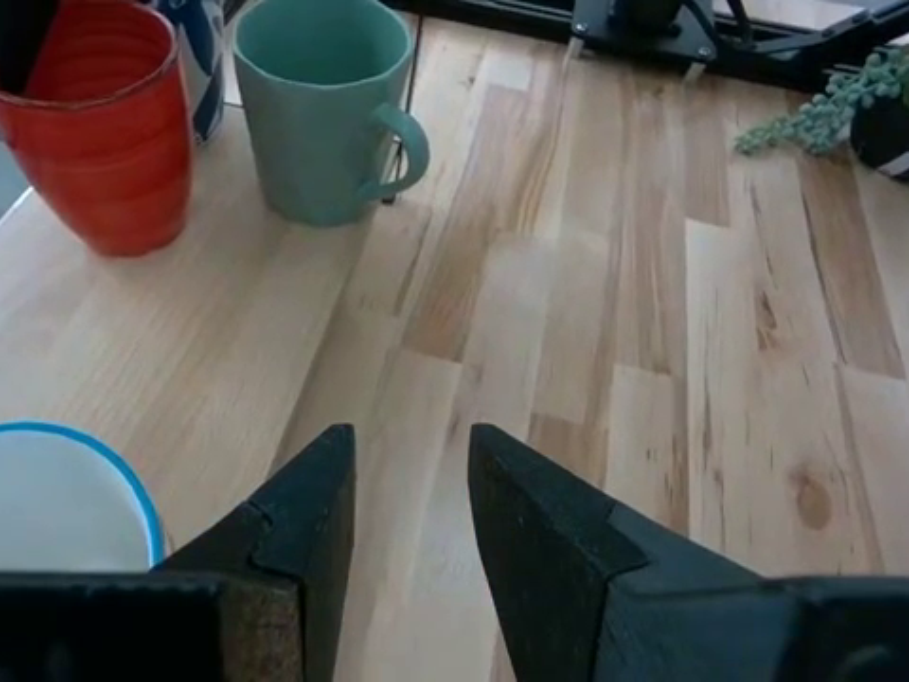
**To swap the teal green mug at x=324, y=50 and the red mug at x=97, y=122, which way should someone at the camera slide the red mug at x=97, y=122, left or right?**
Right

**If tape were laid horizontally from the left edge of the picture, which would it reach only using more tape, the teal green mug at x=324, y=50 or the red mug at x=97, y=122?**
The teal green mug

